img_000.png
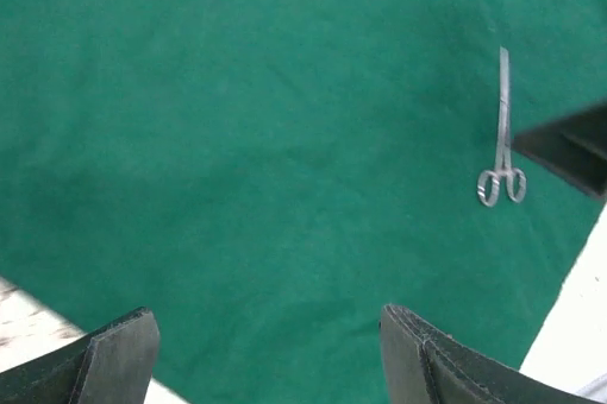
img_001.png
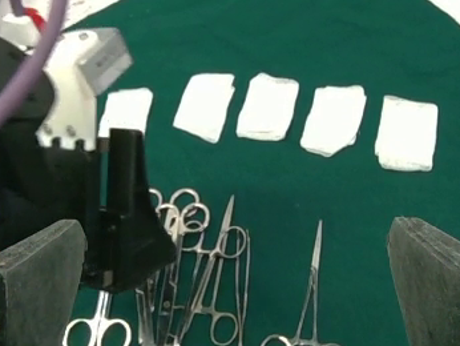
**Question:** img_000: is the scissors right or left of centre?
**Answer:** right

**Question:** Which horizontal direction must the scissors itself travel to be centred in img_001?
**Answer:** right

